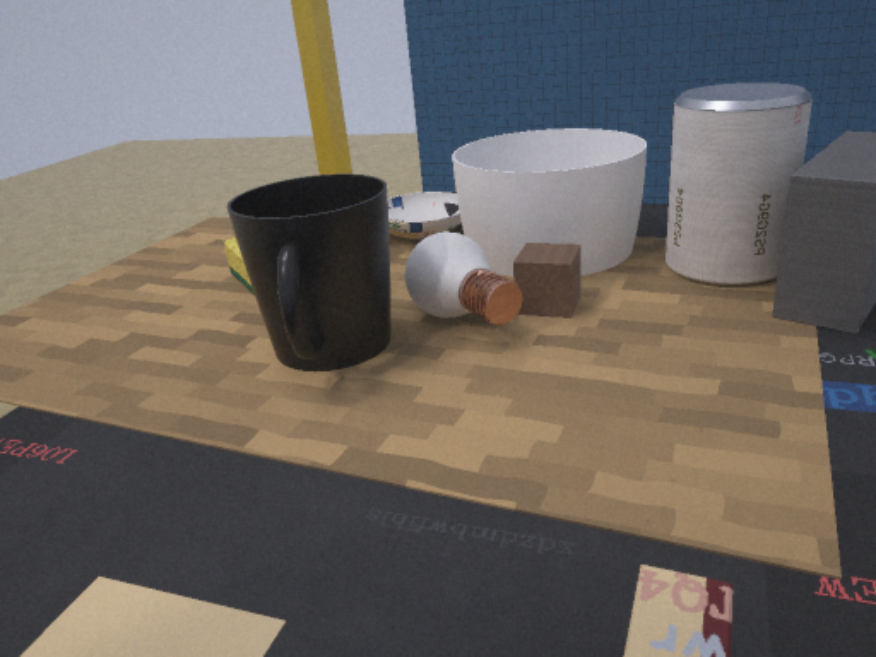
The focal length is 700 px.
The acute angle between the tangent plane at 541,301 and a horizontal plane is 90°.
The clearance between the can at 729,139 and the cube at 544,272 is 2.5 inches.
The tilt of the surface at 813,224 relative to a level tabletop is 90°.
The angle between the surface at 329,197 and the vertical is 4°.
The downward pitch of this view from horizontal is 26°.
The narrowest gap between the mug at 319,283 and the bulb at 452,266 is 0.5 inches.
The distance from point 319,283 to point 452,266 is 3.2 inches.
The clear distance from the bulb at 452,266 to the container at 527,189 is 1.4 inches.
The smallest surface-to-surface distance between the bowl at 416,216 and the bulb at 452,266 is 3.8 inches.
